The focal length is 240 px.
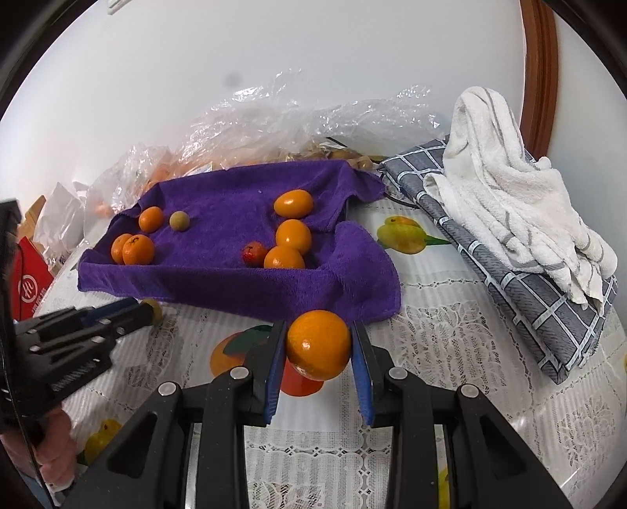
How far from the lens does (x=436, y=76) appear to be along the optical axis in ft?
0.931

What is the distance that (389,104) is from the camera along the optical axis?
0.258 meters

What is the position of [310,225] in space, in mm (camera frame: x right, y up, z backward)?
(-8, 40, -236)

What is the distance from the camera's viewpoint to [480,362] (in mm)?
129

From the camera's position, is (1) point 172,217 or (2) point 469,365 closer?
(2) point 469,365

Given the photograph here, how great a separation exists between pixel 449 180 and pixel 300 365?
22.4cm

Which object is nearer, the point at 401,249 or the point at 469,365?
the point at 469,365

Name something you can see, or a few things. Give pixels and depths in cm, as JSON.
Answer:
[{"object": "purple towel", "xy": [220, 282], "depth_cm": 16.7}, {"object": "small red fruit", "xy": [254, 253], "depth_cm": 20.2}, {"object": "small tan fruit", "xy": [179, 221], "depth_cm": 26.0}, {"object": "white towel", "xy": [505, 188], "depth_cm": 16.3}, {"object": "grey checked cloth", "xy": [520, 282], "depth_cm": 13.9}, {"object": "orange", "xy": [318, 344], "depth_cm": 9.9}]

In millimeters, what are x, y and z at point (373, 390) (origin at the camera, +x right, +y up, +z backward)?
(18, -40, -69)

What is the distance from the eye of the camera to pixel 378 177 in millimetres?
282

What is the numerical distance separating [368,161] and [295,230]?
8.32 inches

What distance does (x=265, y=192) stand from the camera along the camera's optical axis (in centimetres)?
31.2

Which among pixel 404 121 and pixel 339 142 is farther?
pixel 339 142

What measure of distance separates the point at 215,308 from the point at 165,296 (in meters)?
0.056

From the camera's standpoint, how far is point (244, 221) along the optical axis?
0.877 feet

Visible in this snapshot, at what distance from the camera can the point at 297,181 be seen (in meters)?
0.304

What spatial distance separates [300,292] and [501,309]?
16.3 cm

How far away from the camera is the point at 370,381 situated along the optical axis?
7.2cm
